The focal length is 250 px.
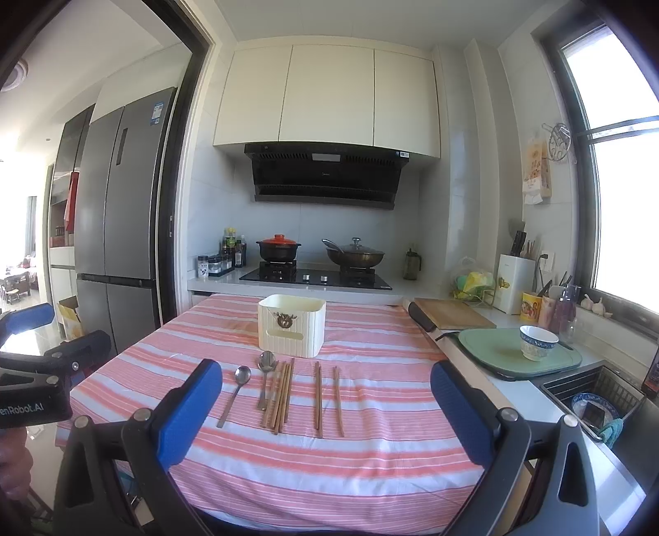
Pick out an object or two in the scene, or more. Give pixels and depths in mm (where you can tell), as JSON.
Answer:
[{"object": "blue-patterned bowl", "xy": [538, 341], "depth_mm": 414}, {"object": "wooden board", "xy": [451, 313], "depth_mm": 795}, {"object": "cream utensil box", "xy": [291, 326], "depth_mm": 608}, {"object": "rack", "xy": [616, 386]}, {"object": "pink-and-white striped cloth", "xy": [371, 474], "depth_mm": 276}]

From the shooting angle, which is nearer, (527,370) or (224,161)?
(527,370)

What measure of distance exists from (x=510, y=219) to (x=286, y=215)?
133.1 centimetres

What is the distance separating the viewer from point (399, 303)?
1.11 meters

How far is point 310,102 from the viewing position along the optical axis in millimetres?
1110

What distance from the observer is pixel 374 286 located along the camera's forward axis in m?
1.24

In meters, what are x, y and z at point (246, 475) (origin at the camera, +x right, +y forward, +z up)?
(-0.106, 0.259, -0.257)

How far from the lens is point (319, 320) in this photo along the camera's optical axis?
24.52 inches

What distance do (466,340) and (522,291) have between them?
1.843ft

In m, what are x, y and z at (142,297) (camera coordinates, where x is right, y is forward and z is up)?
(-0.953, 1.070, -0.067)

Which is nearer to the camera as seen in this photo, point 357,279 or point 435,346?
point 435,346

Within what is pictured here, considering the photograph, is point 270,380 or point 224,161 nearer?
point 270,380

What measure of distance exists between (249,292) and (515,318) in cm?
116.1

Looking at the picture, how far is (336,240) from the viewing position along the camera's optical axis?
1643 mm

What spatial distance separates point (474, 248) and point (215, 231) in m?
1.46

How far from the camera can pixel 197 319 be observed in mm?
781

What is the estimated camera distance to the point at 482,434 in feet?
0.21

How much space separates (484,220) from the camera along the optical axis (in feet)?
3.47
